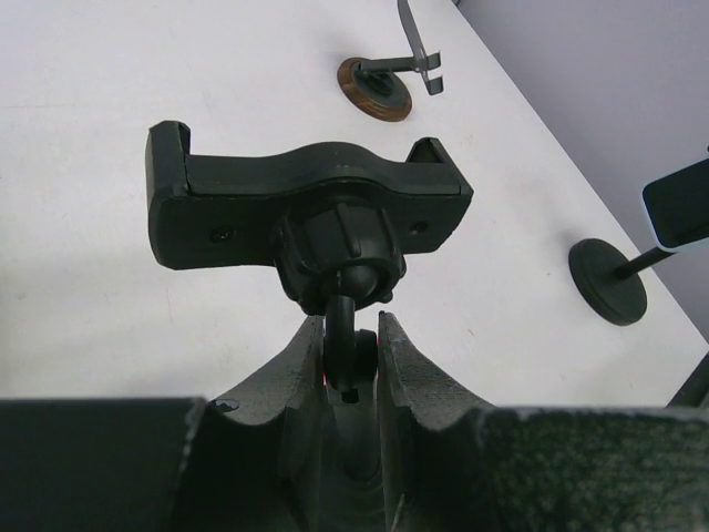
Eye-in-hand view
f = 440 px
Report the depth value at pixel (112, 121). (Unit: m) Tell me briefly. Somewhere near 0.308 m.
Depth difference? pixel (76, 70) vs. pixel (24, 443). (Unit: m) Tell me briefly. I'd say 0.282 m.
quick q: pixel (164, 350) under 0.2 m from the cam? no
